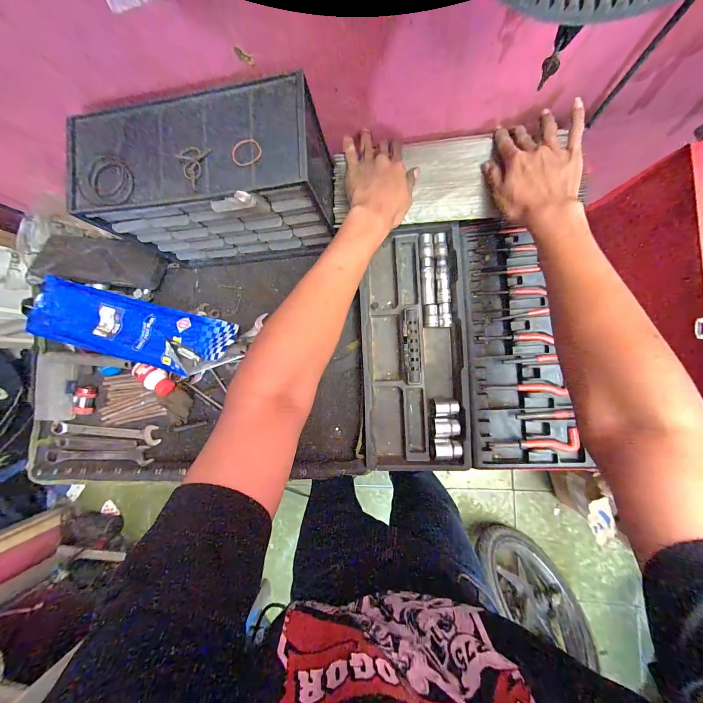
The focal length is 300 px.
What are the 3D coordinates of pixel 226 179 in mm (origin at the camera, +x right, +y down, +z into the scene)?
(-138, -190, 333)

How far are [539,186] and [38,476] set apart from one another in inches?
37.01

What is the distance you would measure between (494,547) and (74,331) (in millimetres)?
1253

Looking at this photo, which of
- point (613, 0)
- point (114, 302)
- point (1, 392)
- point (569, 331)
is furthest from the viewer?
point (1, 392)

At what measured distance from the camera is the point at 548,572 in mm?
1057

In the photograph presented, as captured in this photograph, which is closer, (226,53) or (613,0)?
(613,0)

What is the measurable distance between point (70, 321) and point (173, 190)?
1.171ft

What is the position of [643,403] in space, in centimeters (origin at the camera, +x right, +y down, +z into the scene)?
(22.0, 3.9, 22.7)

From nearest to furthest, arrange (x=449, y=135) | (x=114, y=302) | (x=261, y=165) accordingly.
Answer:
(x=261, y=165), (x=449, y=135), (x=114, y=302)

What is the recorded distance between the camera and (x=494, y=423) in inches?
18.48

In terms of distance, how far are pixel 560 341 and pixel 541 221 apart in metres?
0.14

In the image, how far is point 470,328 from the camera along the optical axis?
18.32 inches

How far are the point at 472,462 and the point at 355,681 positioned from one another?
33.7cm

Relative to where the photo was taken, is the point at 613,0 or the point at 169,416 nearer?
the point at 613,0

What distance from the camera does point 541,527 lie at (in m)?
1.13

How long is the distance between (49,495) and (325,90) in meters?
1.92

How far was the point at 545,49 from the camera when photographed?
37.0cm

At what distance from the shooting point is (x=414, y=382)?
0.46 m

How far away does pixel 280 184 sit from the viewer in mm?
330

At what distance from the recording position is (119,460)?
0.56 m

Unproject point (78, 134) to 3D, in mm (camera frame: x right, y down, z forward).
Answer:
(-324, -257, 357)

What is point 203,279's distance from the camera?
0.56m
